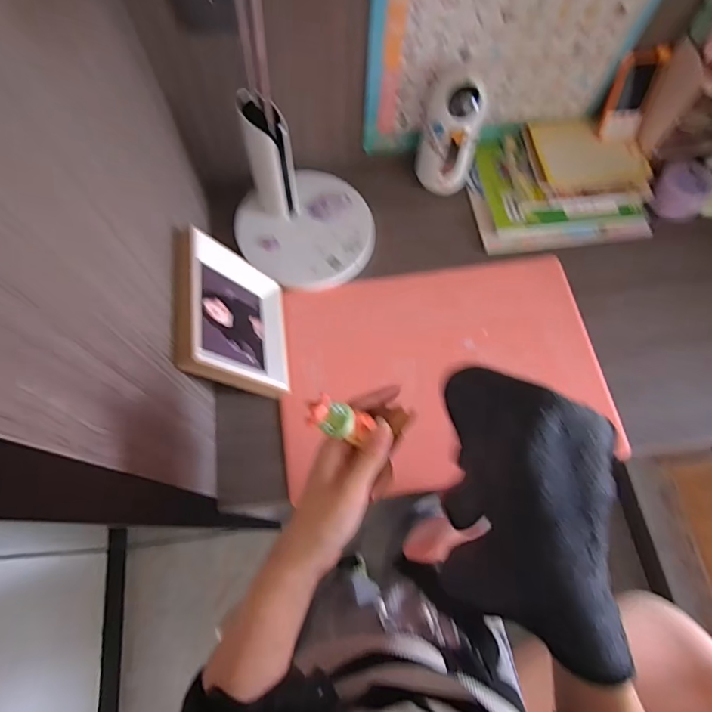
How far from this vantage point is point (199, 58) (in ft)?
1.878

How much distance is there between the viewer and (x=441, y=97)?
0.626m

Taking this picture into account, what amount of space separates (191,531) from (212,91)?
3.576ft

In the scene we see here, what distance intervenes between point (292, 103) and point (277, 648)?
0.670m

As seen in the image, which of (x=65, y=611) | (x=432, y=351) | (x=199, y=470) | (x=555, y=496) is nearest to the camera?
(x=555, y=496)

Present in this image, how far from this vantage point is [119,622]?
3.670ft

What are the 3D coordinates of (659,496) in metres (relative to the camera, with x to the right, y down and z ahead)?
(0.746, 0.346, 1.094)

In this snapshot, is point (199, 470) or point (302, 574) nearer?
point (302, 574)

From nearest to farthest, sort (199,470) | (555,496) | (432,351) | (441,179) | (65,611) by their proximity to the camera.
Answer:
(555,496) < (199,470) < (432,351) < (441,179) < (65,611)

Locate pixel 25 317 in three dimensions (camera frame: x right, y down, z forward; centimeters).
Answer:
(-18.6, -2.1, 25.1)

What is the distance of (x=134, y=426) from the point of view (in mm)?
370

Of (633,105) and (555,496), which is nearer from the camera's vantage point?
(555,496)

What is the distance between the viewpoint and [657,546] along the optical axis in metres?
1.121

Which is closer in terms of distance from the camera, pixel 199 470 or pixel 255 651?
pixel 255 651

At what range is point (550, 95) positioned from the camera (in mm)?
700

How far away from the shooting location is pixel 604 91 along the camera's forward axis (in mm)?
691

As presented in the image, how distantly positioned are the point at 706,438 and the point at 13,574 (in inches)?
53.07

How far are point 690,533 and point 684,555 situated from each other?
0.215 ft

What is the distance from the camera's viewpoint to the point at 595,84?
2.240ft

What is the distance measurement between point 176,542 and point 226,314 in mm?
919

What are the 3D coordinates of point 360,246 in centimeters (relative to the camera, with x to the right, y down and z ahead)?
(0.8, -17.1, 69.9)

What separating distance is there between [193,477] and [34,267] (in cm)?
30.2

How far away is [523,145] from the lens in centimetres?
74.2
